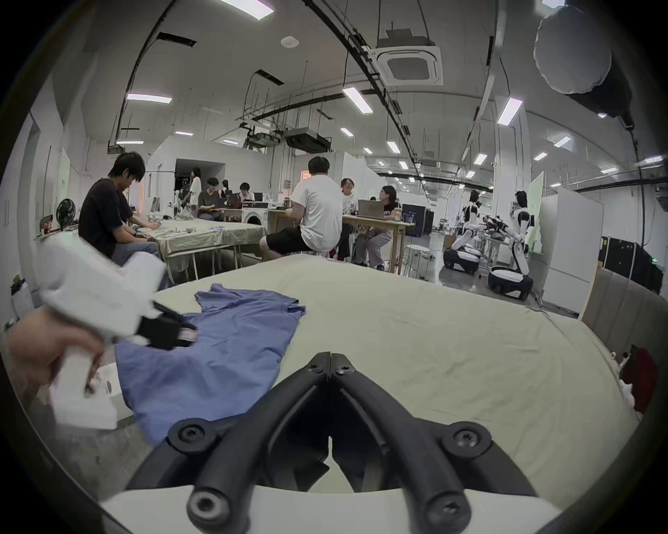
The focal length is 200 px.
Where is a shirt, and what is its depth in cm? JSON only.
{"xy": [318, 193], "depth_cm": 154.2}
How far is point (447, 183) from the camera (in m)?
6.42
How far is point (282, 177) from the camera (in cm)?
707.9
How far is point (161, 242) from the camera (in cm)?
109.9
